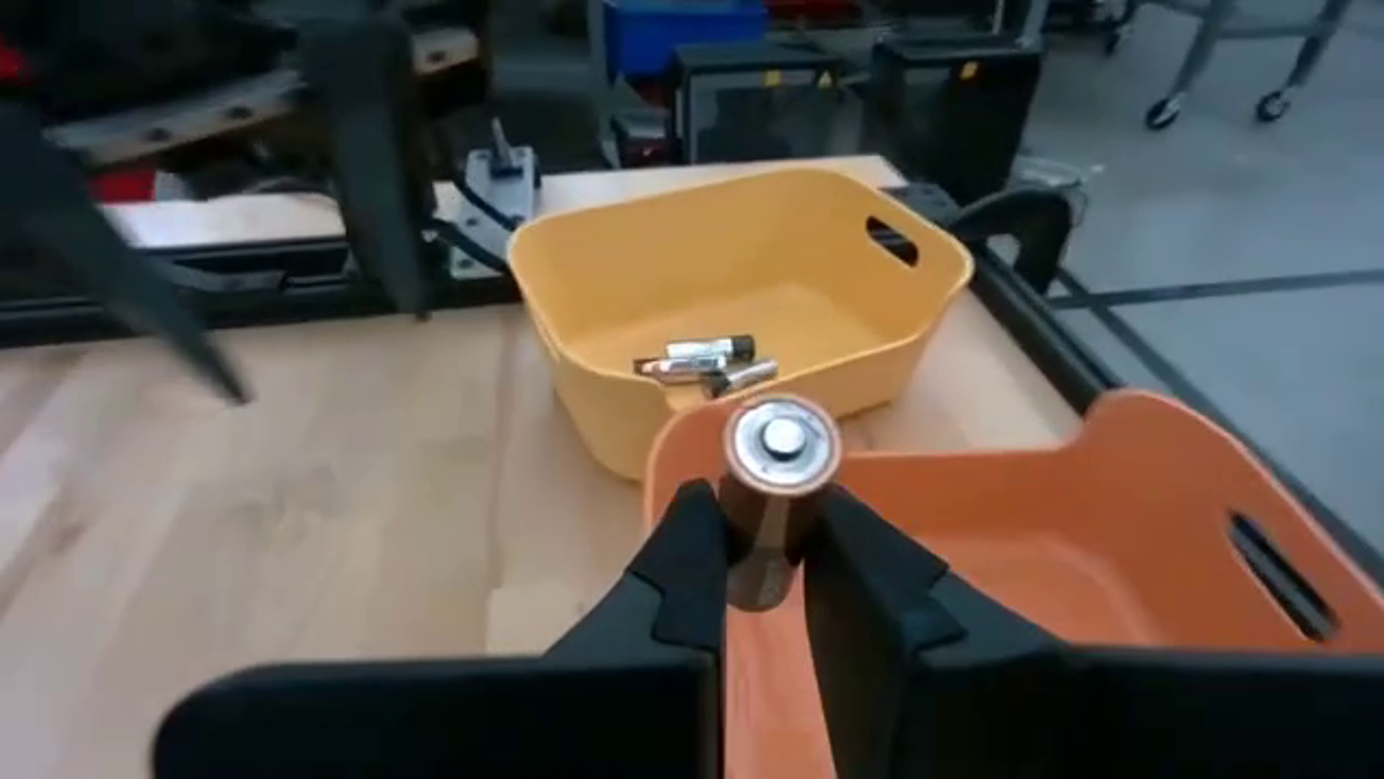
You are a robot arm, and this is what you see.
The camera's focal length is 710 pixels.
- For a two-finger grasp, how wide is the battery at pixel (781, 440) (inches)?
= 0.5
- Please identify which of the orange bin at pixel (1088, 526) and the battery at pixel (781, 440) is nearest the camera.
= battery
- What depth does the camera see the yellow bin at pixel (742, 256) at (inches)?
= 16.8
